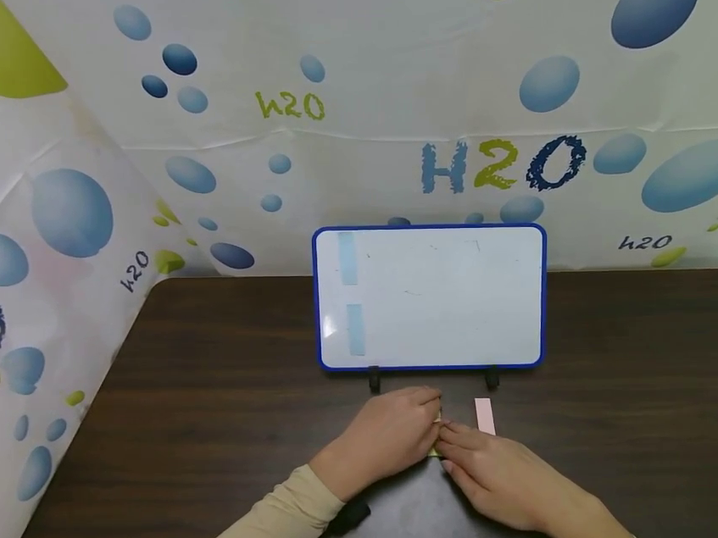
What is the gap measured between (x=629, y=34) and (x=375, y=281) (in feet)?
1.263

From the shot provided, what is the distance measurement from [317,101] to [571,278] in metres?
0.476

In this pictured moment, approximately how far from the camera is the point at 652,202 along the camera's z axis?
20.12 inches

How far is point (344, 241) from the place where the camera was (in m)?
0.521

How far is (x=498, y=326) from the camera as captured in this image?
1.680 feet

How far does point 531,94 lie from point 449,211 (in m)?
0.194

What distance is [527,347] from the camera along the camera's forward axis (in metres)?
0.513

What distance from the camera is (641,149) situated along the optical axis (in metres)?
0.451

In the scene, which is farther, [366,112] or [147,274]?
[147,274]

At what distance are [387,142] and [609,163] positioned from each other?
0.898ft

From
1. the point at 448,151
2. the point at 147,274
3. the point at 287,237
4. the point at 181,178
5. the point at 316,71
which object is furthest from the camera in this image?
the point at 147,274

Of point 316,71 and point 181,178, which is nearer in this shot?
point 316,71

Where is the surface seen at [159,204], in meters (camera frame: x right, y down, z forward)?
(-0.281, -0.102, 0.604)

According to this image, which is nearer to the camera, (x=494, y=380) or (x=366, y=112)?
(x=366, y=112)

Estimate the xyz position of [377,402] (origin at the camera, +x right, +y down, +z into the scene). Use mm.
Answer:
(21, 161, 444)

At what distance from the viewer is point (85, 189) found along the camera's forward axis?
0.558 meters

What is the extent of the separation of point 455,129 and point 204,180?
310 millimetres

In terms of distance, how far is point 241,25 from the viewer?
0.389 metres

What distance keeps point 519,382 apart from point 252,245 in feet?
1.438

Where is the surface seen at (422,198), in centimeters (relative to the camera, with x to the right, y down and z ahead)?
(8.6, -10.6, 53.8)

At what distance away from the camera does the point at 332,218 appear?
1.883ft

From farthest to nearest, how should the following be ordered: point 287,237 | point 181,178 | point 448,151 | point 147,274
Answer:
1. point 147,274
2. point 287,237
3. point 181,178
4. point 448,151

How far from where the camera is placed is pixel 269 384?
0.561 metres
